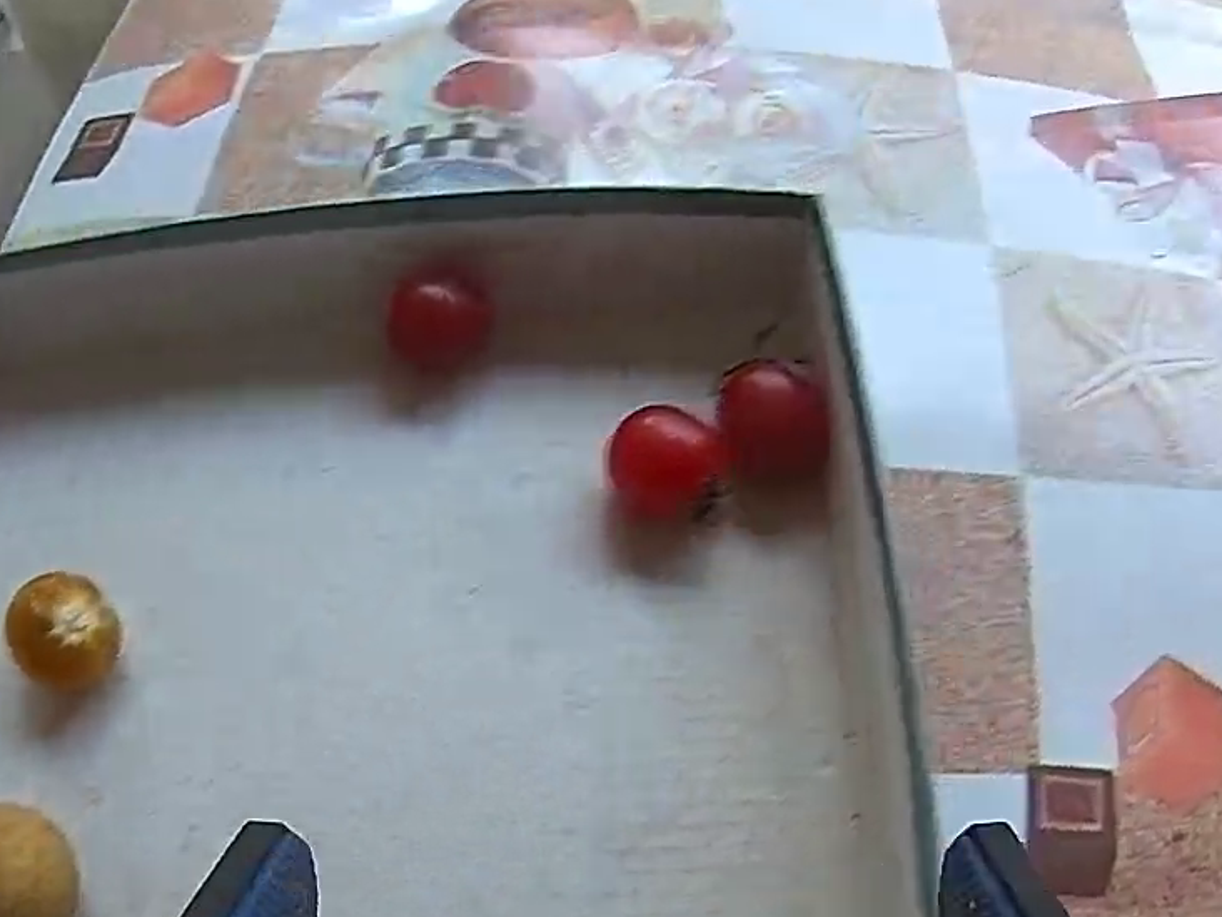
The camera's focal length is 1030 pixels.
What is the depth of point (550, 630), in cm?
19.2
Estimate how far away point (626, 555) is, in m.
0.198
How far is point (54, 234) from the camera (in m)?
0.239
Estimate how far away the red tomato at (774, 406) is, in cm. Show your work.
Real size: about 2.3 cm
Edges: (774, 359), (774, 480)
Apparent size = 480 - 359 = 121 px
Distance from the camera = focal length * real size / apparent size = 1030 * 2.3 / 121 = 19.6 cm
